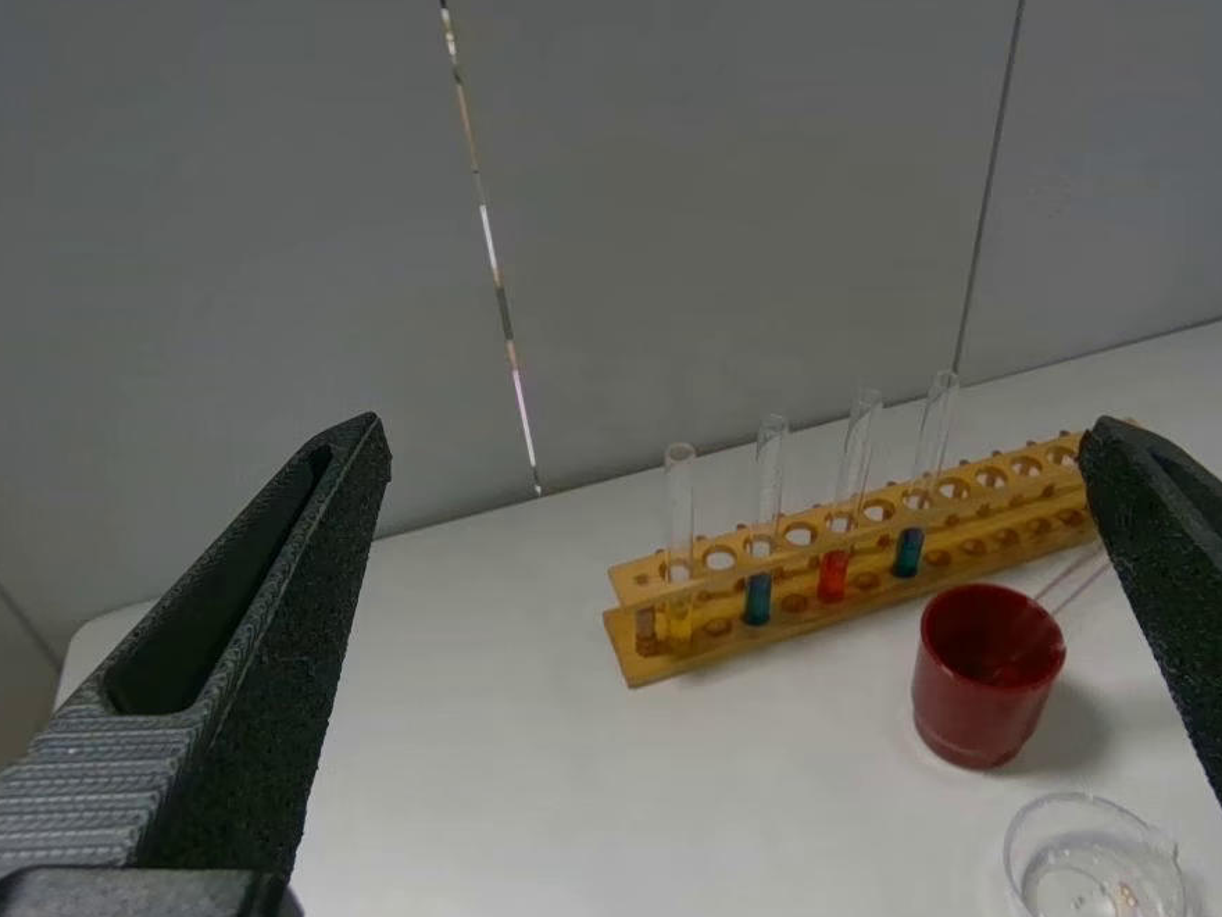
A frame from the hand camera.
> If a horizontal line sweeps up the photo from its bottom edge, which would it touch first, the tube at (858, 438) or the dark red cup?
the dark red cup
> Where should a text box go to avoid covering the tube, left or right?
left
